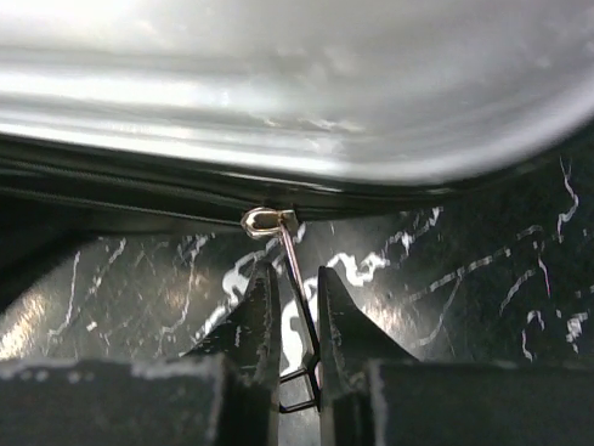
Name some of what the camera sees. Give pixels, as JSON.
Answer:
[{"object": "shell", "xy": [320, 41]}, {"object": "slider ring", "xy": [261, 218]}]

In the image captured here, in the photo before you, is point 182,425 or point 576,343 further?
point 576,343

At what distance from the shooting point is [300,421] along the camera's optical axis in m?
0.268

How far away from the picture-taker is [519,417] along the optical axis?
0.031m

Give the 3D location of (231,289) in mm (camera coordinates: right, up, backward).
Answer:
(-38, -39, -277)

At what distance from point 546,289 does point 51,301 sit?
299 millimetres

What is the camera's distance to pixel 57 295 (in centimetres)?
31.9

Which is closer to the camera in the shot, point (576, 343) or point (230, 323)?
point (230, 323)

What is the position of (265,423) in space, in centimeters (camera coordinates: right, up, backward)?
(-0.5, -3.0, -7.1)

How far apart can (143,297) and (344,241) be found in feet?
0.432

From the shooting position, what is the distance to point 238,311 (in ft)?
0.347

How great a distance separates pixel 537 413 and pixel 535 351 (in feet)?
0.739

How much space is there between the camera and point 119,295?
0.303m

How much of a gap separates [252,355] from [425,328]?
0.593ft

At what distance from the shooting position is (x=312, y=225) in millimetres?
260

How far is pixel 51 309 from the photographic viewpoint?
0.320m

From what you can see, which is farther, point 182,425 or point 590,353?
point 590,353

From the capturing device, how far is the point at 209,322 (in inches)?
11.14
